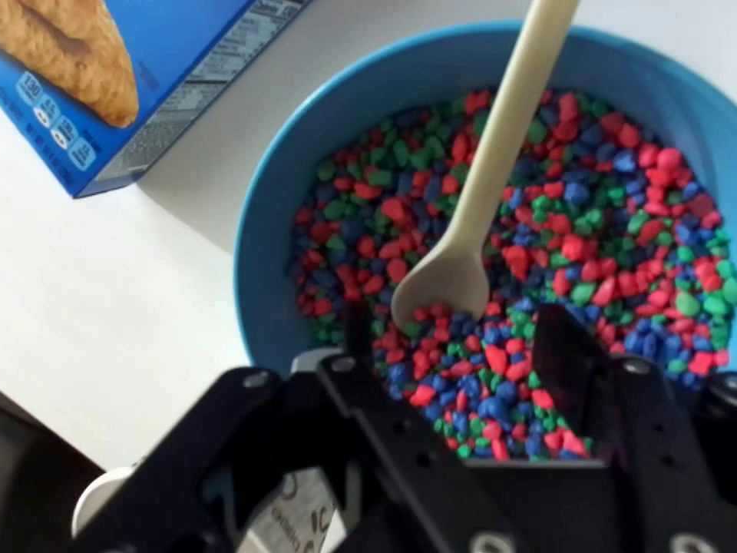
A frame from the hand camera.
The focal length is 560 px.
**Question:** Compute the depth of the blue bowl at x=263, y=253 in camera coordinates. [centimetres]
**Answer:** 20.5cm

**Question:** What's the depth to the white spoon at x=501, y=138? [centimetres]
**Answer:** 15.6cm

**Question:** Which would the camera see as farther away: pixel x=353, y=380 or pixel x=340, y=94?
**Answer:** Pixel x=340, y=94

**Question:** At what distance from the camera does pixel x=397, y=404 appear? [centimetres]
**Answer:** 10.4cm

